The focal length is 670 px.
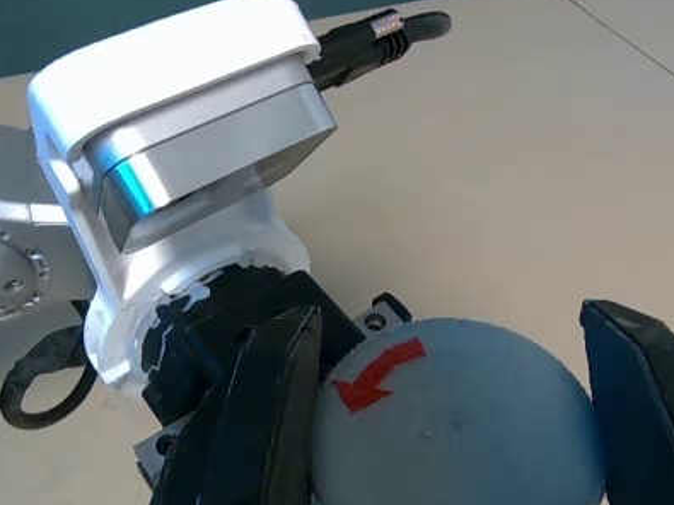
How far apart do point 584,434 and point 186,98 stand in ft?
0.303

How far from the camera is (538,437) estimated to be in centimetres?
10.4

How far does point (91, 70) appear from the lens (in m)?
0.125

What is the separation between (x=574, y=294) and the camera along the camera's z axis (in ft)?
1.092

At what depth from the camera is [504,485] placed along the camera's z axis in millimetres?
99

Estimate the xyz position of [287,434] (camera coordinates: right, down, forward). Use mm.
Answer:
(-7, 25, 92)

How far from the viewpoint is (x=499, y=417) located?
0.107 metres

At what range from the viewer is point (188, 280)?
0.561 feet

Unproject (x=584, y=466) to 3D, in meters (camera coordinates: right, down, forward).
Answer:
(0.039, 0.034, 0.101)

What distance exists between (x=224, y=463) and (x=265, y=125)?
7.2 centimetres

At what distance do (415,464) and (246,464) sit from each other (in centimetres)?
3.1

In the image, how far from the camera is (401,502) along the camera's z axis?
98 millimetres

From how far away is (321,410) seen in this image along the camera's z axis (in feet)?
0.364

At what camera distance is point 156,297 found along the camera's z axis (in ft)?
0.562

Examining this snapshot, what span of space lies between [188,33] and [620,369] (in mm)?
95

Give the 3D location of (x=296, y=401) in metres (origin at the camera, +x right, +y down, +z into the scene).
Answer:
(-0.006, 0.022, 0.099)

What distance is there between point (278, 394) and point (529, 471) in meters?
0.041
